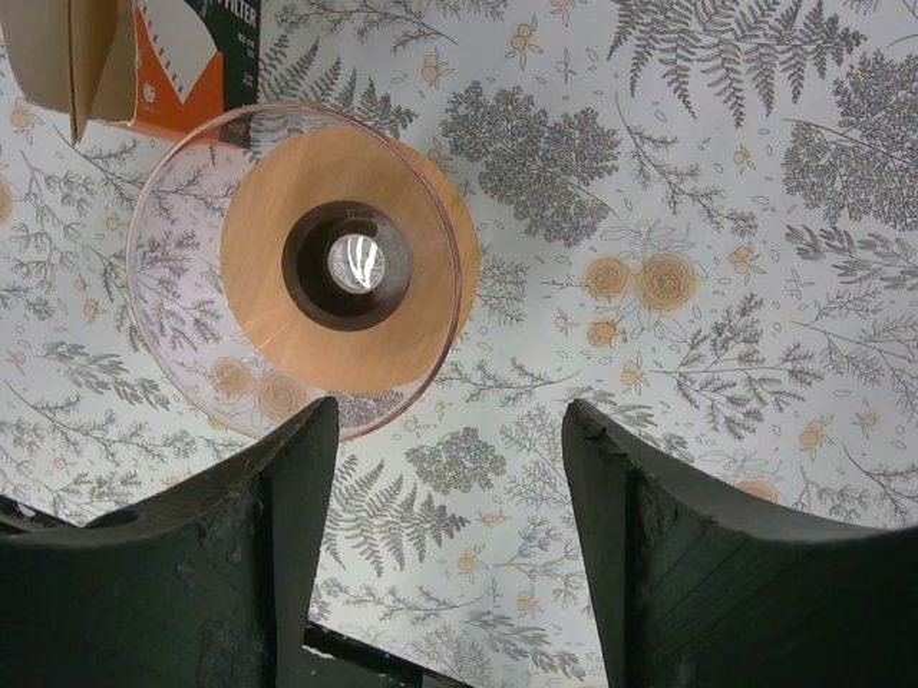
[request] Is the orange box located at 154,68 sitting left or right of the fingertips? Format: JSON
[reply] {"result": "left"}
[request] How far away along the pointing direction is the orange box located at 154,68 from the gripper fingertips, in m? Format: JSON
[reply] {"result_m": 0.200}
